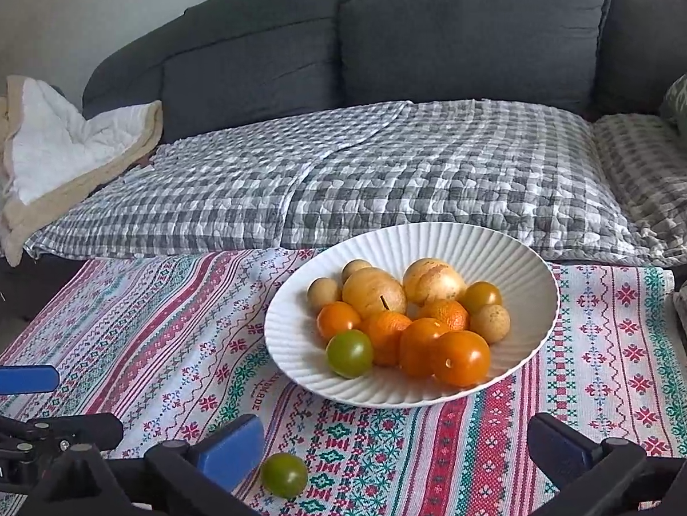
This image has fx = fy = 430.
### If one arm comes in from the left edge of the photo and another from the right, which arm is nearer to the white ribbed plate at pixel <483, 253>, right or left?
right

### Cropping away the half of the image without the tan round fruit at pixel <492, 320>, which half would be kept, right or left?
right

